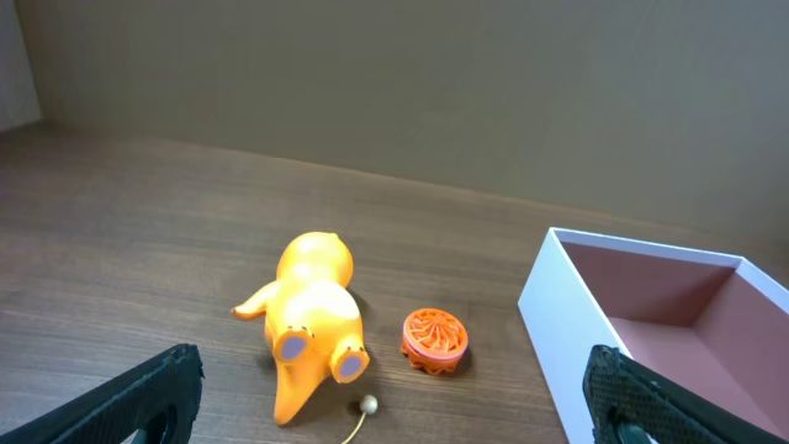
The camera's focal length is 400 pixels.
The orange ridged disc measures 5.1 cm across.
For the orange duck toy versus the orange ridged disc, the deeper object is the orange ridged disc.
